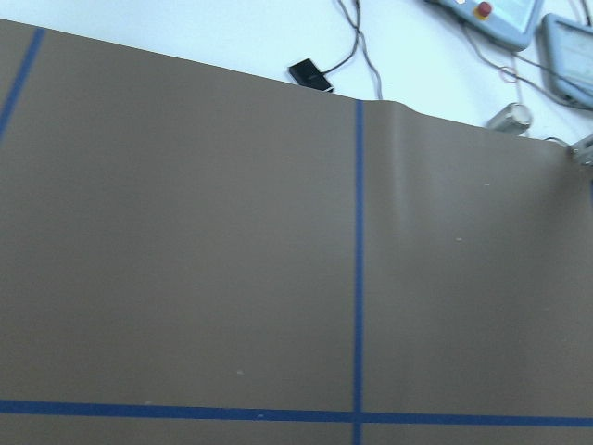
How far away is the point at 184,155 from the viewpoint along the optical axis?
0.495 metres

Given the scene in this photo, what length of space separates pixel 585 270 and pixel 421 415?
399 millimetres

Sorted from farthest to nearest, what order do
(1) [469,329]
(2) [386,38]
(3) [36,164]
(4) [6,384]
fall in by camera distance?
(2) [386,38] → (1) [469,329] → (3) [36,164] → (4) [6,384]

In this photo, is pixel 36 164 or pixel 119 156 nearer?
pixel 36 164

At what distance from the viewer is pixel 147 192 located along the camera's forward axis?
0.461 meters

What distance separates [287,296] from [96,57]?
35.2 cm

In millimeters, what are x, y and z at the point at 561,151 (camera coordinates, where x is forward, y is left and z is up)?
(696, -429, 118)

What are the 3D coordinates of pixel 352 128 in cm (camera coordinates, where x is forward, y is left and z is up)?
(61.3, -8.0, 13.7)

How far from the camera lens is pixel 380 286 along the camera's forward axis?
1.757 ft

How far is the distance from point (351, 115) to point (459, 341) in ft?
1.118

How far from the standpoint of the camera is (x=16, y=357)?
0.362 meters

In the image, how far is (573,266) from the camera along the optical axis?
26.86 inches

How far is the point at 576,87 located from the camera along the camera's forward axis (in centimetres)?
85.6

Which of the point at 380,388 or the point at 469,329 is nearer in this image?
the point at 380,388

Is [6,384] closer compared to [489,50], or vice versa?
[6,384]

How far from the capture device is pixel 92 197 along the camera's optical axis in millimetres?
436

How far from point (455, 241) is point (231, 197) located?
32.7cm

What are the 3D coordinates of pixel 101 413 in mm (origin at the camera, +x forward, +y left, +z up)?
(372, 169, -164)

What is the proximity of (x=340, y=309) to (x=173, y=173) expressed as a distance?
24.5 cm

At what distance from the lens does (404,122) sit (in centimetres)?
64.0

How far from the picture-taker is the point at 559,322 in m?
0.636

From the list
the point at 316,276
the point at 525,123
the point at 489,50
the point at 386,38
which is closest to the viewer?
the point at 316,276

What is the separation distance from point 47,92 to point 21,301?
8.85 inches
